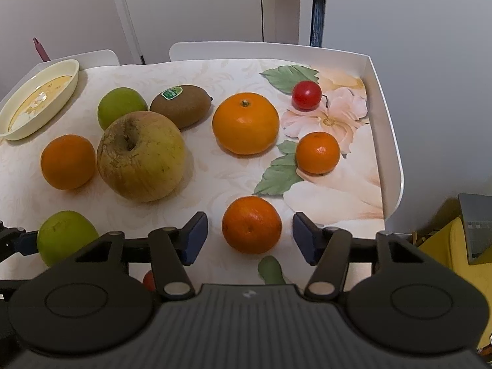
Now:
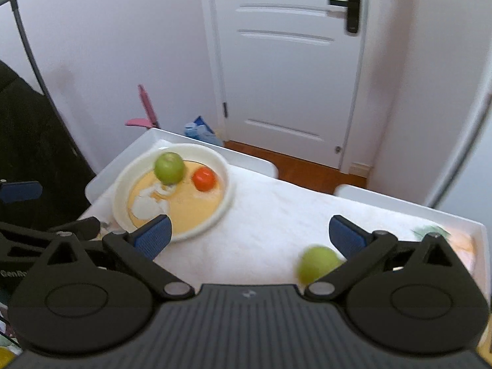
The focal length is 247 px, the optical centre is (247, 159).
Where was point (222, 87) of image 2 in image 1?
[136, 40]
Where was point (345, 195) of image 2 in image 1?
[179, 55]
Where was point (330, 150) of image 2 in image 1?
hidden
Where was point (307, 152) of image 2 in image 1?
hidden
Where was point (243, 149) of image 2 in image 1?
hidden
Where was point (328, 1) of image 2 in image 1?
out of view
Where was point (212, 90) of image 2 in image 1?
[127, 46]
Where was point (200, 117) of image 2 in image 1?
hidden
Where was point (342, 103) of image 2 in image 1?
[250, 28]
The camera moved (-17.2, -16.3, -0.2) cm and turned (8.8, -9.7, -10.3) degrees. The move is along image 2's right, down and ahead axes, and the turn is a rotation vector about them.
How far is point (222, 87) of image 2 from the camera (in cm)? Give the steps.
Same point in image 1: (136, 40)
Lens distortion: too large to triangulate
Estimated depth: about 144.4 cm
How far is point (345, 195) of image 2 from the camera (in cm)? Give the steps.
Same point in image 1: (179, 55)
Lens distortion: too large to triangulate
Estimated depth: about 35.8 cm
